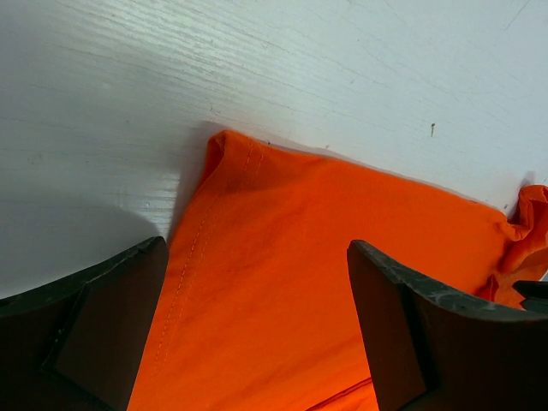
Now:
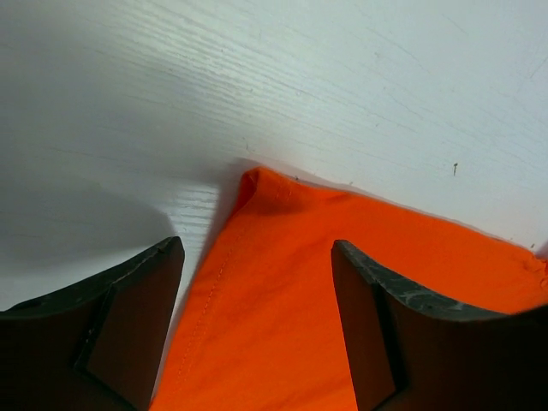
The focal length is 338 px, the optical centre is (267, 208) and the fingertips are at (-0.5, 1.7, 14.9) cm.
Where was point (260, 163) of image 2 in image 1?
[226, 126]
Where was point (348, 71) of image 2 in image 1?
[319, 20]
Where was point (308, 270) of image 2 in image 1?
[287, 241]
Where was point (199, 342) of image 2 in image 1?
[174, 325]
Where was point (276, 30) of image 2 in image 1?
out of view
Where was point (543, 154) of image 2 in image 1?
[517, 113]
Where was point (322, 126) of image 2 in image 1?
[293, 83]
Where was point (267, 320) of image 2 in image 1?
[247, 297]
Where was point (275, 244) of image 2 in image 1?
[249, 215]
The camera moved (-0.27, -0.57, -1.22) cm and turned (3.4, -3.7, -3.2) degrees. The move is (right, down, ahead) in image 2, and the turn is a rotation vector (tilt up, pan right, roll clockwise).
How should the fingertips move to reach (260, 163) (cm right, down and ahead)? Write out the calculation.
In image 1: (226, 126)
Lens distortion: small
Without the rotation = (226, 126) rotated by (-3.4, 3.7, 3.2) degrees = (252, 146)
Disparity in y = 146 - 163 = -17 px
Pixels from centre = 146 - 208 = -62 px
Depth = (focal length * move down - pixels from centre * move ahead) / disparity = (338 * (-0.57) - (-62) * (-1.22)) / (-17) = (-192.66 - 75.64) / (-17) = -268.3 / (-17) = 15.8 cm
Right of the camera = (x - centre x) * depth / focal length = (260 - 267) * 15.8 / 338 = -0.3 cm
Down from the camera = (y - centre y) * depth / focal length = (163 - 208) * 15.8 / 338 = -2.1 cm
Offset = (right, down, depth) - fingertips = (-0.3, -2.1, 15.8) - (-0.5, 1.7, 14.9) = (0.2, -3.8, 0.9) cm
Between the fingers? no
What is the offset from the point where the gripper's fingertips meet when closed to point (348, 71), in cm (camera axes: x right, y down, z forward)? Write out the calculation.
In image 1: (319, 20)
Lens distortion: small
Without the rotation = (319, 20) rotated by (-3.4, 3.7, 3.2) degrees = (349, 47)
Disparity in y = 47 - 71 = -24 px
Pixels from centre = 47 - 208 = -161 px
Depth = (focal length * move down - pixels from centre * move ahead) / disparity = (338 * (-0.57) - (-161) * (-1.22)) / (-24) = (-192.66 - 196.42) / (-24) = -389.08 / (-24) = 16.2 cm
Right of the camera = (x - centre x) * depth / focal length = (348 - 267) * 16.2 / 338 = 3.9 cm
Down from the camera = (y - centre y) * depth / focal length = (71 - 208) * 16.2 / 338 = -6.6 cm
Offset = (right, down, depth) - fingertips = (3.9, -6.6, 16.2) - (-0.5, 1.7, 14.9) = (4.4, -8.3, 1.3) cm
Between the fingers? no
